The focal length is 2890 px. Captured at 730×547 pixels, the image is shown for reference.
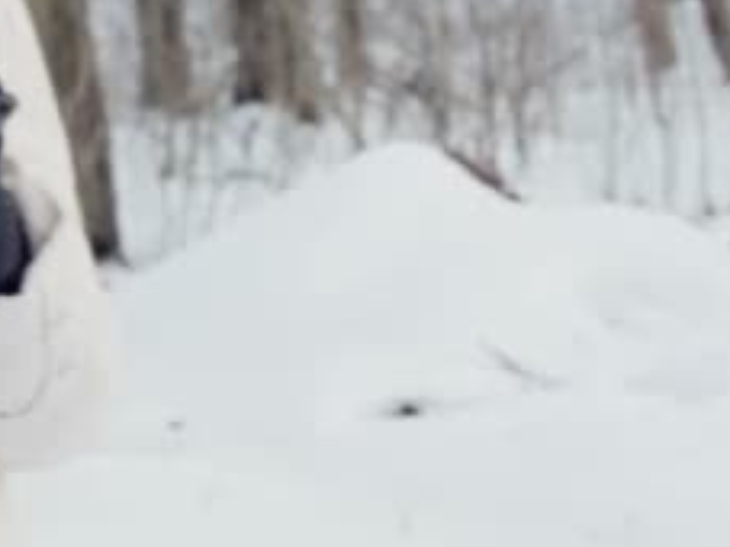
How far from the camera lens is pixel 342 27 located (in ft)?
33.0

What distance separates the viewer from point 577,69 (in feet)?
30.8

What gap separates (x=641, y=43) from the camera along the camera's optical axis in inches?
370

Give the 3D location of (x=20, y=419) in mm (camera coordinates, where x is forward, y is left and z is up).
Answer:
(1933, 228, -97)

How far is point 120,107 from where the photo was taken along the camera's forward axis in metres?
10.9

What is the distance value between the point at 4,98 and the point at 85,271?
18cm

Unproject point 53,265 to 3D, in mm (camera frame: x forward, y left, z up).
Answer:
(1904, 203, 5)

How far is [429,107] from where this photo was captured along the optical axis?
885cm

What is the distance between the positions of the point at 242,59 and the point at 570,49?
1.69 m

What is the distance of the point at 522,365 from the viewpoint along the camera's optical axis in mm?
4847

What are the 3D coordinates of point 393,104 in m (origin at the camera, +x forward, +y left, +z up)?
(9.08, -0.09, 0.53)

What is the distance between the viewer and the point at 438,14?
8.49m

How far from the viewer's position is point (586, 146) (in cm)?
895

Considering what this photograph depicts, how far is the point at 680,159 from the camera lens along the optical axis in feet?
29.6

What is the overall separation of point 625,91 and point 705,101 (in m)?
0.53
